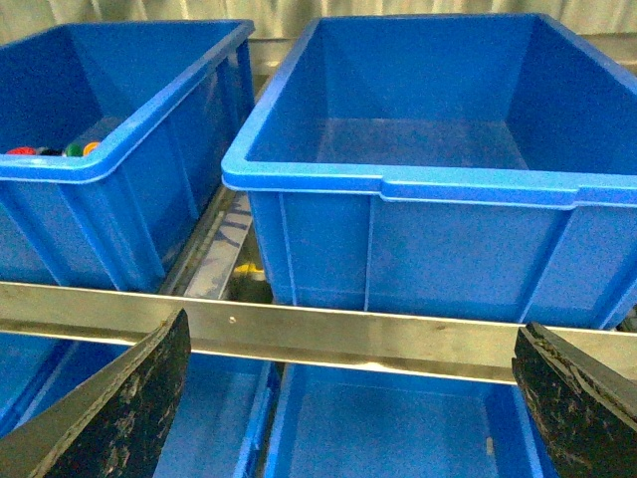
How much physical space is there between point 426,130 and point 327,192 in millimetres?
491

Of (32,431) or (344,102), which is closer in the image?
(32,431)

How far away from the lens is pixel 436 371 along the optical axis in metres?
0.356

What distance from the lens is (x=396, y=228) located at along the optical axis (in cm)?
29.3

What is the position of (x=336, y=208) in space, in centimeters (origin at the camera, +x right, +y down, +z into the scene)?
(1.3, -2.6, 29.0)

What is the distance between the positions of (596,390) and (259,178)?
0.758 feet

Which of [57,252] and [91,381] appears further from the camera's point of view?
[57,252]

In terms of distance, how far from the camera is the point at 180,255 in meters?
0.453

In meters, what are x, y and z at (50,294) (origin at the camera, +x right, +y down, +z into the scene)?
(-0.257, 0.048, 0.376)

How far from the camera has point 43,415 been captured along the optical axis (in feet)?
0.215

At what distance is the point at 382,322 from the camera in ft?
1.094

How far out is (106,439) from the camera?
2.68 inches

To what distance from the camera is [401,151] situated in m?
0.637

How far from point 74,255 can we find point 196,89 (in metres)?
0.238

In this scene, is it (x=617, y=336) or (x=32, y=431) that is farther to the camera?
(x=617, y=336)

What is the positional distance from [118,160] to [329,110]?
1.603 ft

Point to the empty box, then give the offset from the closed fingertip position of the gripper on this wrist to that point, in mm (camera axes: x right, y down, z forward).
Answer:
[398,183], offset (43, -61, 151)

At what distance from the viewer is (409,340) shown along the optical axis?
344 mm
